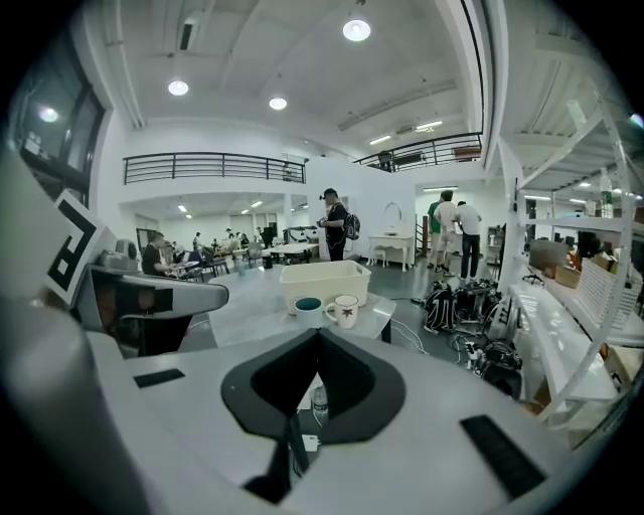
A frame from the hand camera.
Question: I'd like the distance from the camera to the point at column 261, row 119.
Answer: 12.2 feet, roughly.

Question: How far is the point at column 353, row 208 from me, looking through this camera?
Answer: About 13.2 feet from the camera.

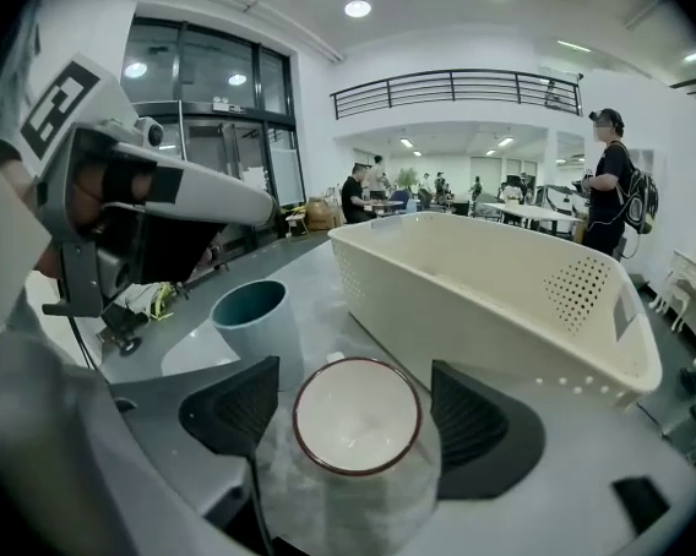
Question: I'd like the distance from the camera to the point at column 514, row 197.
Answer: 4.0 feet, roughly.

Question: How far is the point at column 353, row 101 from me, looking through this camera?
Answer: About 11.8 feet from the camera.

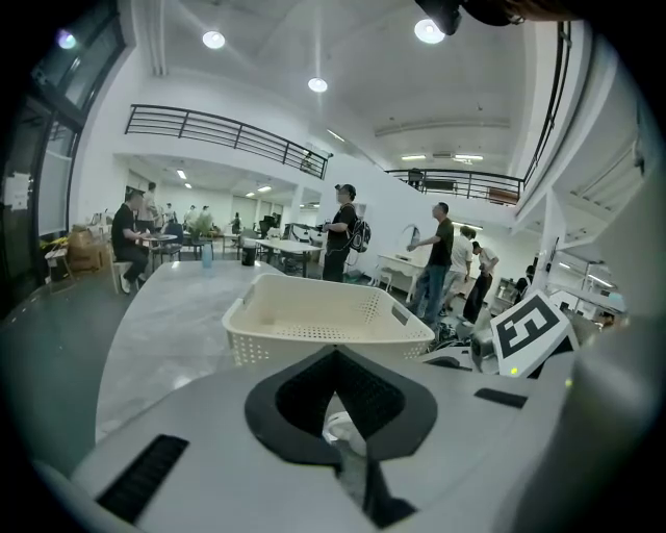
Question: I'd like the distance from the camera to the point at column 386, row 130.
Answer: 14.6 feet, roughly.

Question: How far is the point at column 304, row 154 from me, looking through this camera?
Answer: About 13.6 feet from the camera.

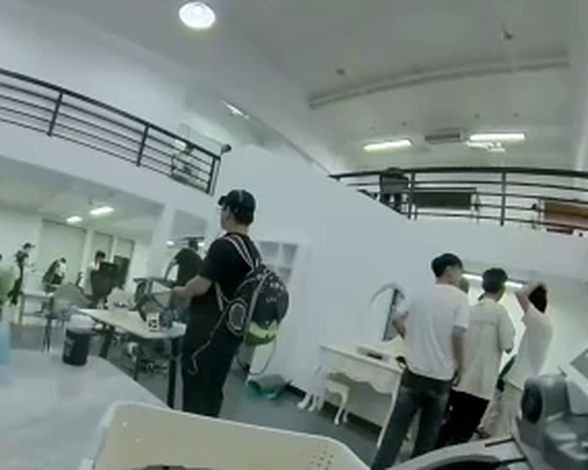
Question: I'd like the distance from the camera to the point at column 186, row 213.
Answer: 16.9 feet, roughly.

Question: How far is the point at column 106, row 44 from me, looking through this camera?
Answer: About 13.7 feet from the camera.

